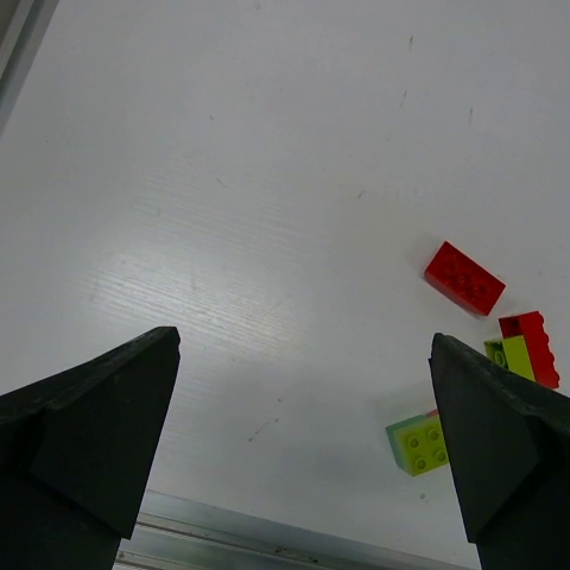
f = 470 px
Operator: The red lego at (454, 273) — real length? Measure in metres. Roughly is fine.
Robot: 0.06 m
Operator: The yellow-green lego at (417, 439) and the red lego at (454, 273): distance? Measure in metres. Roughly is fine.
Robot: 0.13 m
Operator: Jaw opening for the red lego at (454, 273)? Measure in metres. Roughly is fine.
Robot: 0.04 m
